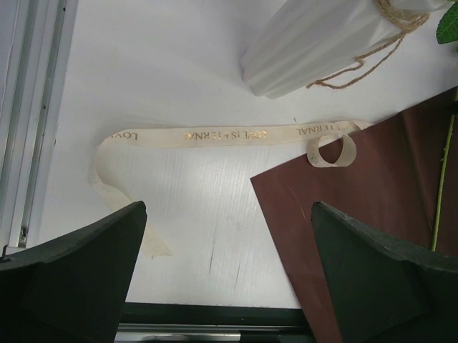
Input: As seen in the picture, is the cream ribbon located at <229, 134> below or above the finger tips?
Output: above
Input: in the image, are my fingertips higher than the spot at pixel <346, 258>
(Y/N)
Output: Y
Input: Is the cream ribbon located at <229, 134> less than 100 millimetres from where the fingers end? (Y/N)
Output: N
